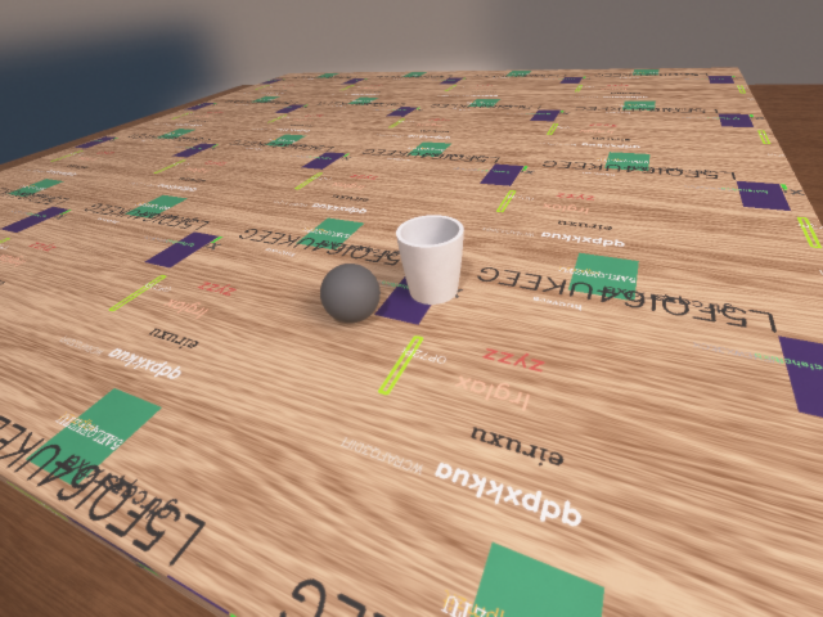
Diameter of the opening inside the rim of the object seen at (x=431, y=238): 0.042 metres
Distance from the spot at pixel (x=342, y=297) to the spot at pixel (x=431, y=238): 0.090 metres
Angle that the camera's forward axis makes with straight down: 52 deg
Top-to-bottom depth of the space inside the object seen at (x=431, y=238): 0.044 metres
